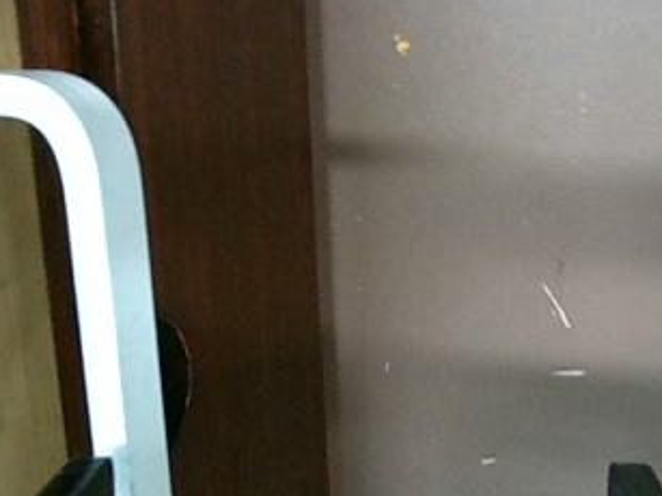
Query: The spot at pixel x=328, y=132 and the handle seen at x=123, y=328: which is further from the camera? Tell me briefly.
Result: The farther one is the spot at pixel x=328, y=132.
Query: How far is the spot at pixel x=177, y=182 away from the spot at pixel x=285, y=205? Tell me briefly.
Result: Just about 65 mm.
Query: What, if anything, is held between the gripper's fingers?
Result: Nothing can be seen held between the gripper's fingers.
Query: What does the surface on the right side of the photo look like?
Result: It is a plain greyish surface with a few small pale bits scattered on it.
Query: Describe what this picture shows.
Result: A curved silver handle-like bar stands in front of dark brown wood, beside a greyish surface dotted with small pale scraps, with dark gripper tips at the bottom corners.
